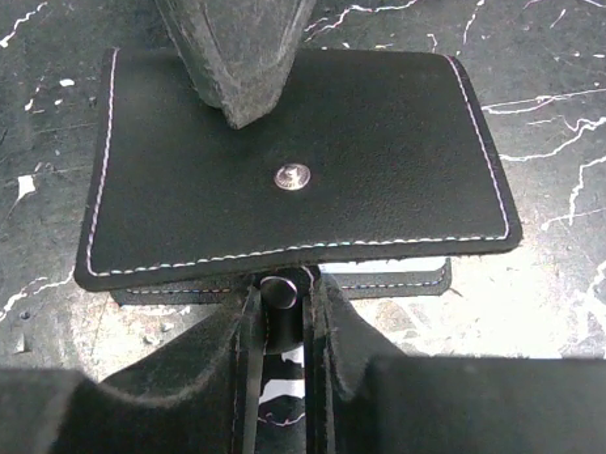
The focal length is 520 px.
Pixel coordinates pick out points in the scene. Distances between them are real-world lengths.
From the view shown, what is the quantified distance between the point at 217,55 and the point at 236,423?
7.6cm

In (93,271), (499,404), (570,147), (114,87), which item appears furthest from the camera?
(570,147)

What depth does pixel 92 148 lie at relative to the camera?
158mm

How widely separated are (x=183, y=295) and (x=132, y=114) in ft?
0.176

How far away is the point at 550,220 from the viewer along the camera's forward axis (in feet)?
0.557

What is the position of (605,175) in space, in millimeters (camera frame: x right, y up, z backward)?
(104, 18, -173)

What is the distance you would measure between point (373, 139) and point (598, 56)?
10.4 centimetres

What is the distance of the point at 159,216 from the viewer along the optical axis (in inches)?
4.78

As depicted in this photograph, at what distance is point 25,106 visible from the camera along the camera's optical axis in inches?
6.19

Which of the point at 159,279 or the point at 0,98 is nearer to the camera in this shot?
the point at 159,279

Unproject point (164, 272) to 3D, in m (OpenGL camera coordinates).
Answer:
(-0.031, -0.010, -0.115)

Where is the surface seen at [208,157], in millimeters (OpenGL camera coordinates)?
(-24, 17, -130)

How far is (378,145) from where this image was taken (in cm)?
13.2

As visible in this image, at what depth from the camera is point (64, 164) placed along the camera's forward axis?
157 mm

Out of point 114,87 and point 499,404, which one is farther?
point 114,87

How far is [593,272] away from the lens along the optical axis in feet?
0.555

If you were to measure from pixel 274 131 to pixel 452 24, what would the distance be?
0.274 ft

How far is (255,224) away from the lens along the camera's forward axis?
4.75 inches

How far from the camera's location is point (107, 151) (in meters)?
0.132

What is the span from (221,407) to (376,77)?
105 millimetres

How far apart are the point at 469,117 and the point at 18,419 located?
0.422 ft

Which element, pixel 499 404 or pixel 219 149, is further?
pixel 219 149

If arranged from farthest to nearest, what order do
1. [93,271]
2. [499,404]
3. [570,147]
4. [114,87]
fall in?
[570,147] → [114,87] → [93,271] → [499,404]
